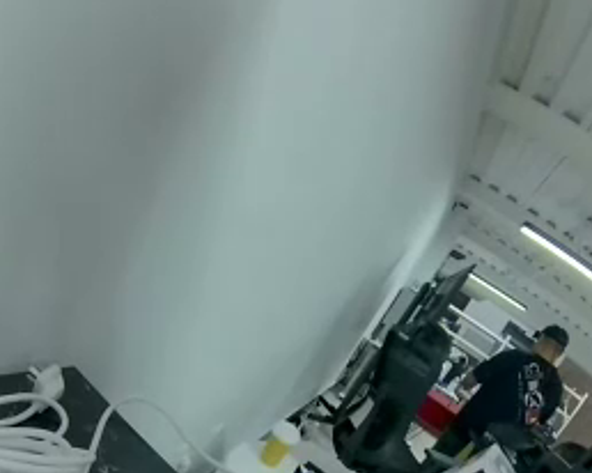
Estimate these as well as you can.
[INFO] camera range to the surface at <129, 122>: 40.4 cm
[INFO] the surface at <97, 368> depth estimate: 47.9 cm
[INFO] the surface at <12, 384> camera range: 31.4 cm
